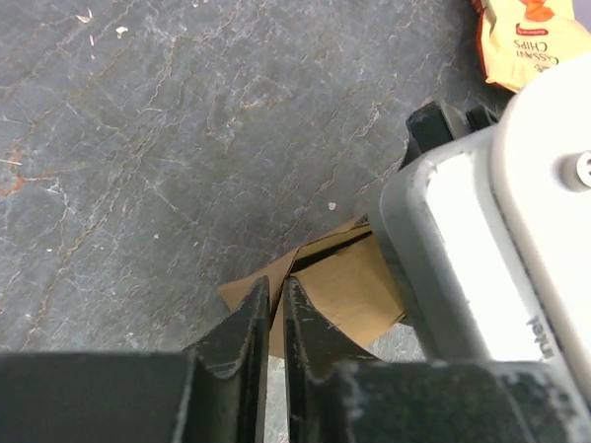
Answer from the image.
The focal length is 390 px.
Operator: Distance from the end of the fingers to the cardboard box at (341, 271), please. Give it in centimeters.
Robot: about 3.8 centimetres
